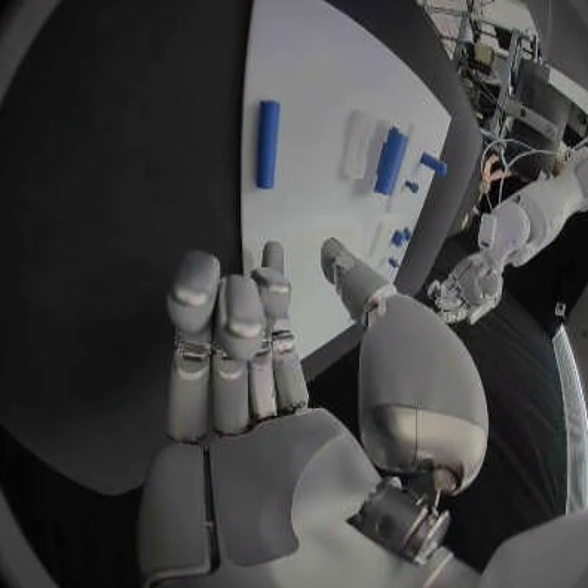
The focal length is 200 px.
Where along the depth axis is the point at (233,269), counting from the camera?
18.5 centimeters
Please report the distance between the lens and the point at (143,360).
17.0 centimeters
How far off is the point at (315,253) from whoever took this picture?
23.1 centimeters
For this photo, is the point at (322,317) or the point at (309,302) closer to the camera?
the point at (309,302)
